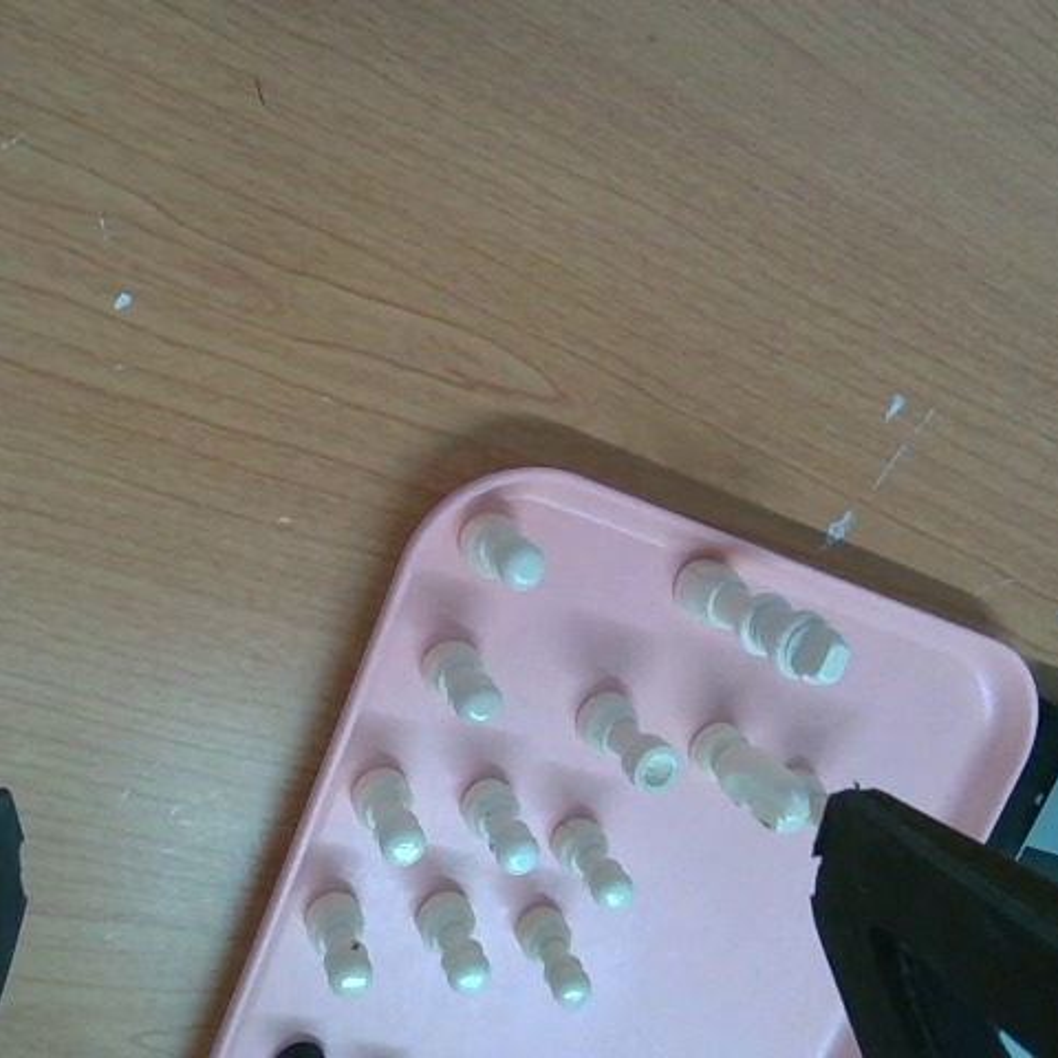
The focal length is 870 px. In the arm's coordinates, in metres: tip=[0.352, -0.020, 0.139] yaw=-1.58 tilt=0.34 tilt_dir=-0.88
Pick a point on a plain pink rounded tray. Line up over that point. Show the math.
Plain pink rounded tray: pixel (713, 968)
Where the gripper would land: (283, 567)
Offset right in the picture ≈ 0.134 m
Offset up in the picture ≈ -0.143 m
Picture right, in the arm's axes = (cos(yaw), sin(yaw)) = (cos(-1.58), sin(-1.58)) = (-0.009, -1.000)
Picture up, in the arm's axes = (-sin(yaw), cos(yaw)) = (1.000, -0.009)
Move = offset right * picture right + offset up * picture up = 0.134 * (-0.009, -1.000) + (-0.143) * (1.000, -0.009) = (-0.144, -0.133) m
Goal = tip + move = (0.352, -0.020) + (-0.144, -0.133) = (0.208, -0.153) m
Length of the move = sqrt((-0.144)^2 + (-0.133)^2) = 0.196 m
Lined up already (within 0.02 m)? 0.196 >= 0.02, so no
